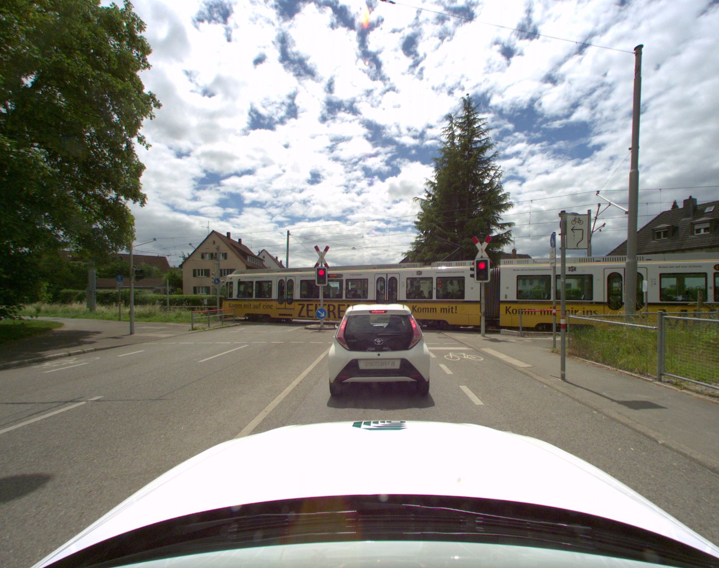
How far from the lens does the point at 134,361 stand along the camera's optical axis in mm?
8700

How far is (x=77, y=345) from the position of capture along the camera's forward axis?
11.5m

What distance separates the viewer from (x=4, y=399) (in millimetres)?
5519

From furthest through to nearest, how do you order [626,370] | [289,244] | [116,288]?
[116,288] > [289,244] > [626,370]

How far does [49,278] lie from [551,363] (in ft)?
66.8

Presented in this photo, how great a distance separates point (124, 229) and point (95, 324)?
7582 mm

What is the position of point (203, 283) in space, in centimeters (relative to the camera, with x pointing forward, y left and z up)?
(5523, 2569, 5)

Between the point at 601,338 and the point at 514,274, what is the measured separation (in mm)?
8521

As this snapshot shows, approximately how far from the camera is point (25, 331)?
547 inches

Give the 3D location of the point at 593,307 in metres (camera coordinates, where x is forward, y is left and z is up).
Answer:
(14.03, -10.52, -1.06)

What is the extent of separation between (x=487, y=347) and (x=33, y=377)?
11.3m

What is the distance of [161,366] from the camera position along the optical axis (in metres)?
7.93

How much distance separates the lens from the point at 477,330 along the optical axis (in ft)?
55.6

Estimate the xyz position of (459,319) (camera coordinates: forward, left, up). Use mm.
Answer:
(16661, -5259, -1852)

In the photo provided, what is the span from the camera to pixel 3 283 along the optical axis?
44.8 feet

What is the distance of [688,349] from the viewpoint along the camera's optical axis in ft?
23.6

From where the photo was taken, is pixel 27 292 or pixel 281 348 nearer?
pixel 281 348

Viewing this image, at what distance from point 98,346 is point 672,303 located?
21821 millimetres

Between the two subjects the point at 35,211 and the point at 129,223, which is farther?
the point at 129,223

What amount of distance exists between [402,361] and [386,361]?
263 millimetres

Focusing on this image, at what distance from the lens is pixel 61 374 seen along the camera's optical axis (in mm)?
7256

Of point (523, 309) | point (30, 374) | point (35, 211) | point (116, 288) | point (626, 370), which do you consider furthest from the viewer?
point (116, 288)

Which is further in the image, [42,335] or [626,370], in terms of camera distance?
[42,335]
